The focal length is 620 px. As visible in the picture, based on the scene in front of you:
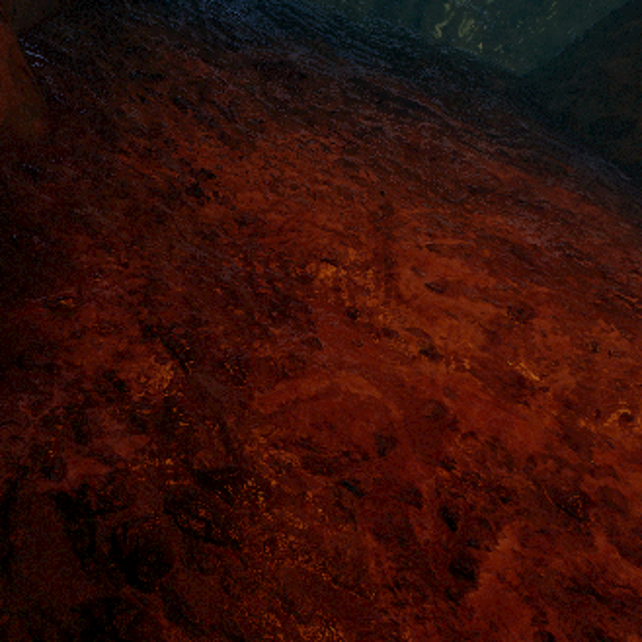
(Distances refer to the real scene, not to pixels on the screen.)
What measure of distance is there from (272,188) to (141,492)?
6.13ft

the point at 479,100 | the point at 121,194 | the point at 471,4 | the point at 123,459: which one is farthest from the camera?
the point at 471,4

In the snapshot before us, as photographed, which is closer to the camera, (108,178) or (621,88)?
(108,178)

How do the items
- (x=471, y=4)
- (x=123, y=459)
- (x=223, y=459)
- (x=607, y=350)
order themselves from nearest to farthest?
(x=123, y=459) → (x=223, y=459) → (x=607, y=350) → (x=471, y=4)

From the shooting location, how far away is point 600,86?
5.65 metres

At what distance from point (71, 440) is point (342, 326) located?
1.15m

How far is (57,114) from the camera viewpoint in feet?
8.71

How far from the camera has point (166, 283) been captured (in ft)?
7.02

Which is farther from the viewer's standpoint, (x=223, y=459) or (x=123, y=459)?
(x=223, y=459)

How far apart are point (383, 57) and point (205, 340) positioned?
4.15 meters

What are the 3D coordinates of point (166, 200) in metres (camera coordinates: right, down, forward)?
(-0.65, -0.49, 2.57)

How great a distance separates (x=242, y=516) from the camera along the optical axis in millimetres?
1539

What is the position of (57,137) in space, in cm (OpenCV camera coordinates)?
(-110, -75, 257)

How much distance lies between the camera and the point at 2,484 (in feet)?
4.34

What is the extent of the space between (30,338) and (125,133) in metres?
1.45

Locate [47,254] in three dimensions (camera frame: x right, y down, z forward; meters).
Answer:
(-0.92, -0.22, 2.01)

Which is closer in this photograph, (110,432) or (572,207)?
(110,432)

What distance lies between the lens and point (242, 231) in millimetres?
2613

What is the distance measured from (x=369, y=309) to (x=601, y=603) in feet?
4.06

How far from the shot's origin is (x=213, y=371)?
192 centimetres

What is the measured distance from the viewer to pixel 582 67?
19.1 feet

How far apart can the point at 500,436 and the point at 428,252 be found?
109 centimetres

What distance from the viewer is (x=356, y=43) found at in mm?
5588
